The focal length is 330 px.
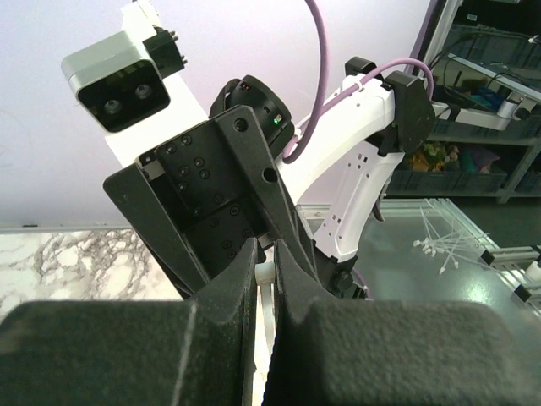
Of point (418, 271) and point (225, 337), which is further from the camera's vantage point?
point (418, 271)

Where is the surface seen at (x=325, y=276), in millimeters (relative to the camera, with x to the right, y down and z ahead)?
(93, 120, 551)

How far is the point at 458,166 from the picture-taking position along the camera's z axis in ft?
8.03

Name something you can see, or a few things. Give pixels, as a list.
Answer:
- white zip tie (266, 283)

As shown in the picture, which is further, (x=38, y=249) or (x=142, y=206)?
(x=38, y=249)

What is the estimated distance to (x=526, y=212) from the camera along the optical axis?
2592mm

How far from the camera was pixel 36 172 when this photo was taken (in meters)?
0.71

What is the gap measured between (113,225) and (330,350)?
82.2cm

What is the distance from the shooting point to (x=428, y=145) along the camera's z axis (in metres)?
2.33

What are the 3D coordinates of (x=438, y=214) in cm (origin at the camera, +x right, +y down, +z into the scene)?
(48.8, 3.0, 95.5)

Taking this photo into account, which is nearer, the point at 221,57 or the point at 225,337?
the point at 225,337

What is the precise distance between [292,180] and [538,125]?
2758 millimetres

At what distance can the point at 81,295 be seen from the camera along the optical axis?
593 millimetres

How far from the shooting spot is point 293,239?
0.18 m

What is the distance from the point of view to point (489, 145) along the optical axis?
246.0 cm

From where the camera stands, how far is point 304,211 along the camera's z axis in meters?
0.89

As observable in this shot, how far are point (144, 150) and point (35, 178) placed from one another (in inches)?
26.92

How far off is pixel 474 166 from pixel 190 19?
250.2cm
